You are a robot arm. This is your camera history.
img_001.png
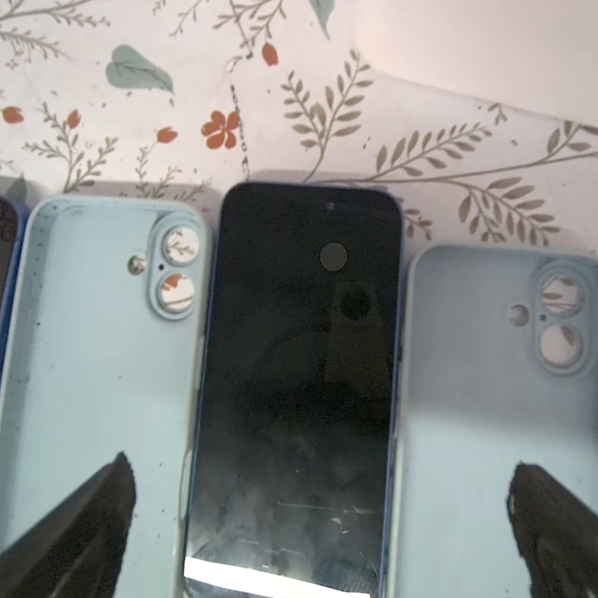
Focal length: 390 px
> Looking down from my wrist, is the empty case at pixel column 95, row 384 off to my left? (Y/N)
Y
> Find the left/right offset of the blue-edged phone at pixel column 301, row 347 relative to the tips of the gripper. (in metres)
left by 0.010
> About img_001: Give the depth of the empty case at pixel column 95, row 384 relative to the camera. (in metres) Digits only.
0.157
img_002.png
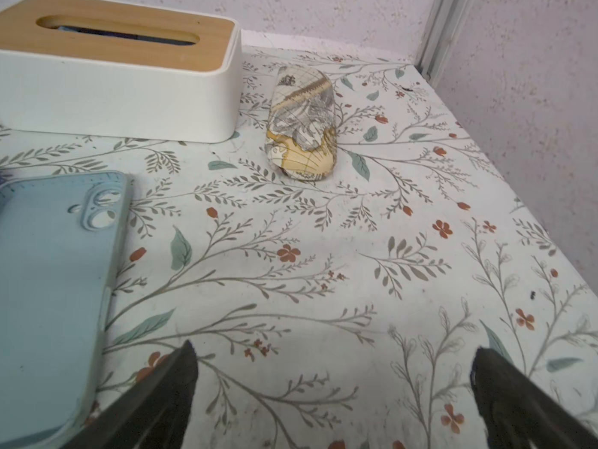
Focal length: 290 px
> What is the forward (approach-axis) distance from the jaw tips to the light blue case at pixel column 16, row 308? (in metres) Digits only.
0.047
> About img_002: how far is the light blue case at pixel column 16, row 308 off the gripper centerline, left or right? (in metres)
left by 0.167
